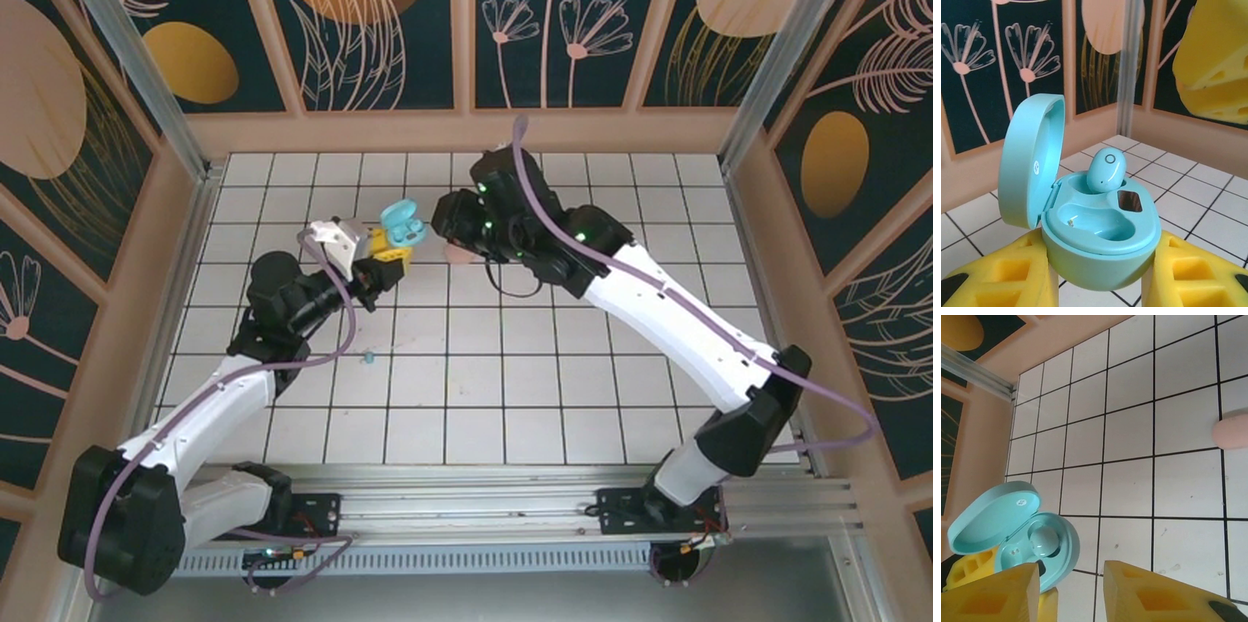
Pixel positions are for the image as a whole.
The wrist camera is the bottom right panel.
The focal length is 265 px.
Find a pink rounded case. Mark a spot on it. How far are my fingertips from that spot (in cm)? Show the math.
Where the fingertips would meet: pixel (1071, 575), depth ≈ 9.3 cm
Pink rounded case: pixel (1238, 430), depth ≈ 33.8 cm
Ahead = object depth - fingertip depth = 33.8 - 9.3 = 24.5 cm
Right of the fingertips ≈ 22.1 cm
Down from the fingertips ≈ -9.6 cm
Straight-line distance = √(ahead² + right² + down²) = √(24.5² + 22.1² + (-9.6)²) = 34.4 cm
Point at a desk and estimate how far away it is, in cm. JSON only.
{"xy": [1186, 482], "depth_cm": 38.9}
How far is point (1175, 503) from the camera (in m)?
0.39
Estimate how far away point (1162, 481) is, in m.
0.41
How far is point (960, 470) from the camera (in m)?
0.69
